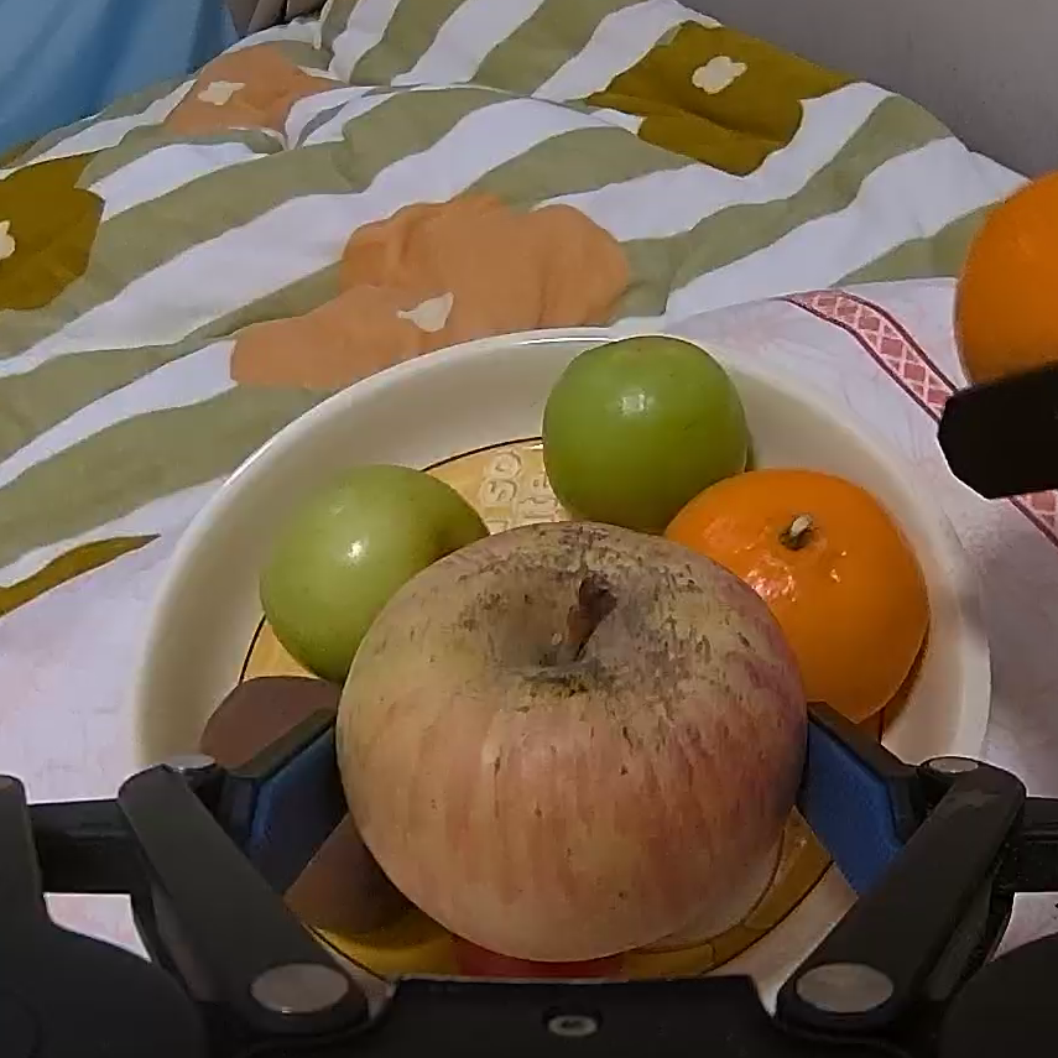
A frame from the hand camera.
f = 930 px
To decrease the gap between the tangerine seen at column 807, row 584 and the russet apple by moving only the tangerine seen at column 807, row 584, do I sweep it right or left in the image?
left
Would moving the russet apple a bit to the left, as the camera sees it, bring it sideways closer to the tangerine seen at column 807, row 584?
no
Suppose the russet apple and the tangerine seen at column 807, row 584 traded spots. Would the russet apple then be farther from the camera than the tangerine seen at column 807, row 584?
yes
